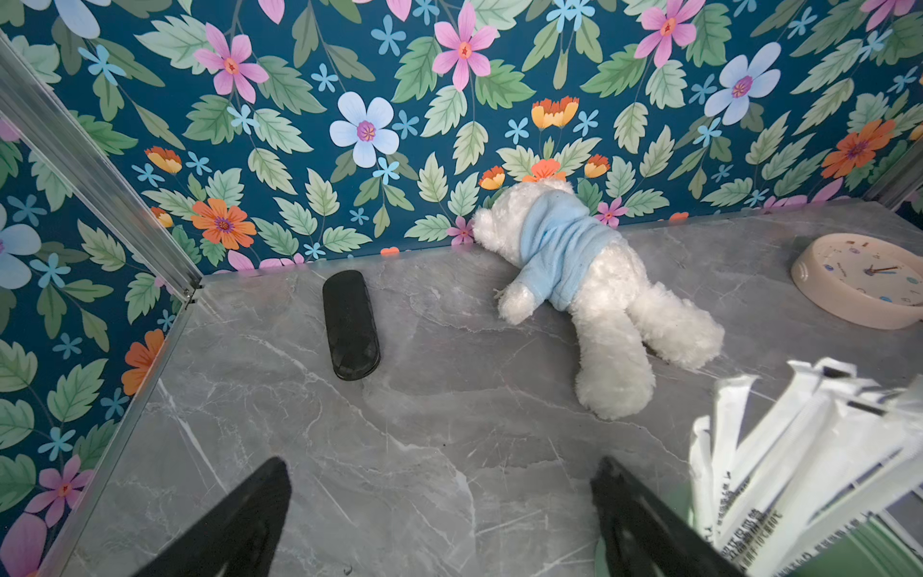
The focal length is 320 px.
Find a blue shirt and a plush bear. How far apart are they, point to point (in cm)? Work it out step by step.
Blue shirt: at (565, 237), depth ~ 37.3 cm
Plush bear: at (581, 267), depth ~ 35.9 cm
Offset across the image ~ 3.6 cm
Depth offset = 37.3 - 35.9 = 1.4 cm
Total distance = sqrt(offset across the image**2 + depth offset**2) = sqrt(3.6**2 + 1.4**2) = 3.9 cm
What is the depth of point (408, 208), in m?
0.491
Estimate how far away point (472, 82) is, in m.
0.389
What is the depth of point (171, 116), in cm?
38.5
